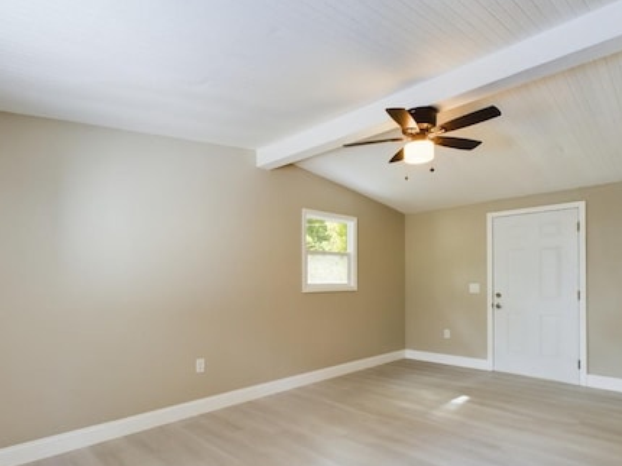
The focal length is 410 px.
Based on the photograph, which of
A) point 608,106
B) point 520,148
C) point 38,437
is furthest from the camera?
point 520,148

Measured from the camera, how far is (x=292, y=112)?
11.2 ft

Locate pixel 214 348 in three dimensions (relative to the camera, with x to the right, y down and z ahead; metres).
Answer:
(-0.96, 1.15, 3.92)

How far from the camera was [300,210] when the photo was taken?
4917 millimetres

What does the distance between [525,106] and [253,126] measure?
220 cm

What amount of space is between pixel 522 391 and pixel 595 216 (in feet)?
7.09

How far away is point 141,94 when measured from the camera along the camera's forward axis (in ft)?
9.65

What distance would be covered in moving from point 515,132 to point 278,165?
2.24 meters

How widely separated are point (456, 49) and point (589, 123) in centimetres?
170

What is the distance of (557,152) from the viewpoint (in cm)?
418

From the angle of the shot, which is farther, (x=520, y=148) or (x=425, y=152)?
(x=520, y=148)

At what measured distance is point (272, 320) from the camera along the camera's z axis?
446 cm

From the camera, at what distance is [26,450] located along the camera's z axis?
107 inches

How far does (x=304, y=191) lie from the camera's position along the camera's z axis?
16.4ft

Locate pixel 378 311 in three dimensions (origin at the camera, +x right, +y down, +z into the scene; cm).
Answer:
(96, 116, 592)

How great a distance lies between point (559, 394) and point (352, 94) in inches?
153

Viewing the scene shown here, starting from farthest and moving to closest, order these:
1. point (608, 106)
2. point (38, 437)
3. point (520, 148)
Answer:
1. point (520, 148)
2. point (608, 106)
3. point (38, 437)

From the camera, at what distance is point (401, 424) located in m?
3.51

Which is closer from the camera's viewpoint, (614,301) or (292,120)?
(292,120)

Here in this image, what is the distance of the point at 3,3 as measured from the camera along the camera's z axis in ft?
6.32

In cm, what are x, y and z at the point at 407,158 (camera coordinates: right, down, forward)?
(74, -57, 335)

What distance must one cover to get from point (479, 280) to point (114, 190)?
15.5ft

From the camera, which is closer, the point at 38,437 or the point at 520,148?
the point at 38,437
